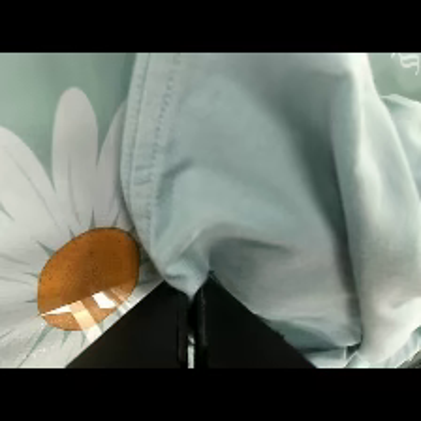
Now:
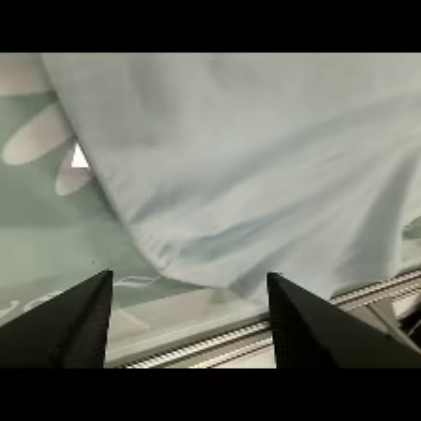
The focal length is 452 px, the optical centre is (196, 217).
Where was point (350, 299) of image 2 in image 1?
out of view
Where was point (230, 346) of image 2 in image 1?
out of view
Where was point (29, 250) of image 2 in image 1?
out of view
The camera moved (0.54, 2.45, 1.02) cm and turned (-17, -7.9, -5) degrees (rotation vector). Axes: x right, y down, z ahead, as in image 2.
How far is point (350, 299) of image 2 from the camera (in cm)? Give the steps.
Same point in image 1: out of view, so can't triangulate
Depth ≈ 40.9 cm
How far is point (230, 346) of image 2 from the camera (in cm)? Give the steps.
Same point in image 1: out of view, so can't triangulate
Depth ≈ 32.6 cm
